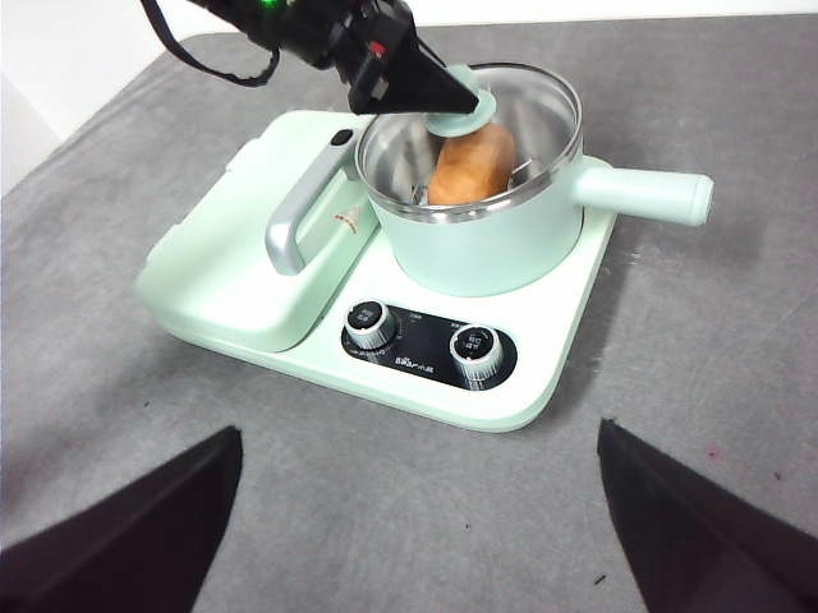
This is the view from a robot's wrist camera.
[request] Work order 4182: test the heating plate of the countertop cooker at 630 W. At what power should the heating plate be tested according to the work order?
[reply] The heating plate should be tested at 630 W.
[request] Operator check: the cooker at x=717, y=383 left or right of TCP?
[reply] Right
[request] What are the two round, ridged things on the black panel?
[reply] They are control knobs for the cooking appliance.
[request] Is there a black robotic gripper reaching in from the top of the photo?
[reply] Yes, there is.
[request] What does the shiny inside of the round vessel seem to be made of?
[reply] It seems to be made of metal, probably stainless steel.
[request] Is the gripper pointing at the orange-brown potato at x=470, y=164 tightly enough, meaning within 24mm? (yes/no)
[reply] No
